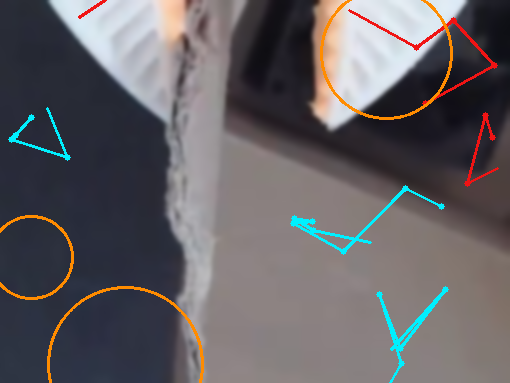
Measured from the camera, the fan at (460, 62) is 28.8 centimeters away.
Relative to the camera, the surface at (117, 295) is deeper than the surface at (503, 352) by 10.1 centimeters.
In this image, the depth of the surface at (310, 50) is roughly 27.5 centimeters.
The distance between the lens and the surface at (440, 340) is 20.0 centimeters.
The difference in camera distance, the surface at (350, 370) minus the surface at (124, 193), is -12.2 centimeters.
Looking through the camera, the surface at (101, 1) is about 11.4 centimeters away.
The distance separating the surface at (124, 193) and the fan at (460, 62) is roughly 13.4 centimeters.
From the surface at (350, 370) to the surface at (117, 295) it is 15.2 centimeters.
